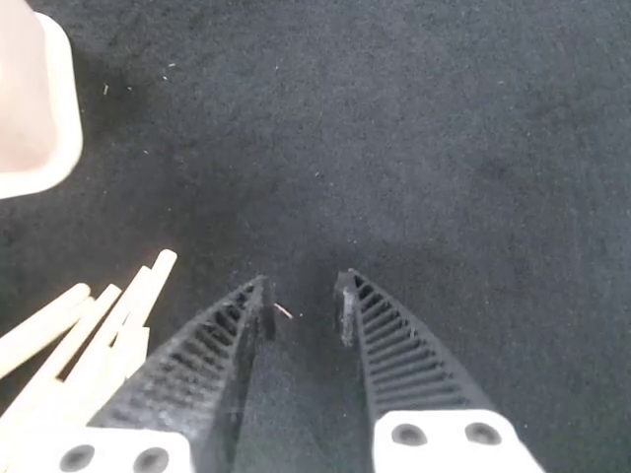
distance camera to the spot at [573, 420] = 5.8 inches
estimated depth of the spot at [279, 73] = 6.8 inches
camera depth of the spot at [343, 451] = 5.7 inches
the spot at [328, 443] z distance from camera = 5.7 inches
